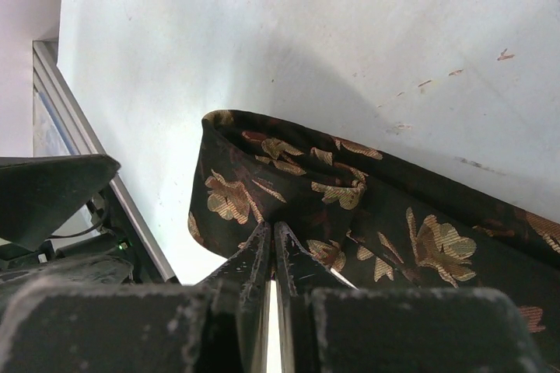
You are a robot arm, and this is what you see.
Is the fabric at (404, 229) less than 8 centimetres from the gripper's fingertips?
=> Yes.
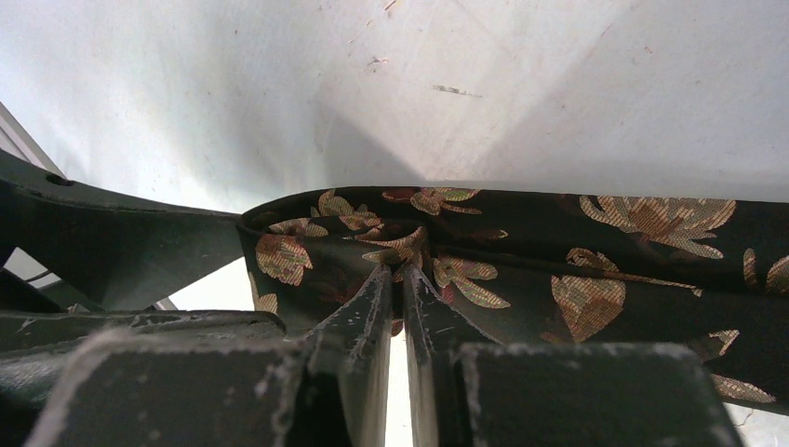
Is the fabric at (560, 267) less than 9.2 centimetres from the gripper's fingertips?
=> Yes.
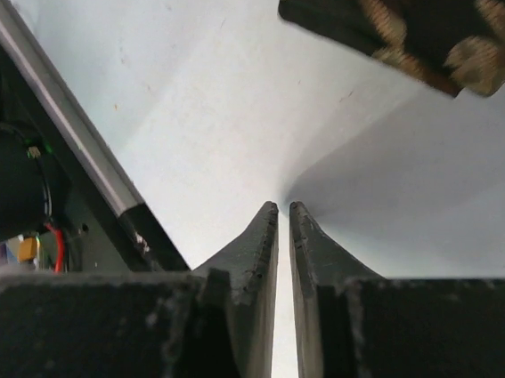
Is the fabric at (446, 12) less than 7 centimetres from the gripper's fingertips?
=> No.
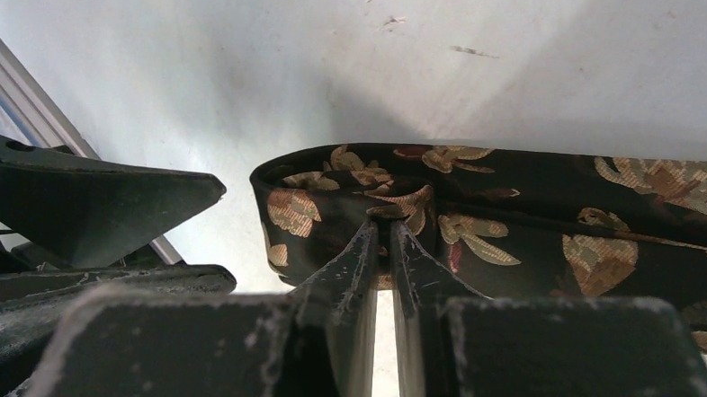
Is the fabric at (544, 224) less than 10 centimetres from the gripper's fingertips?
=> Yes.
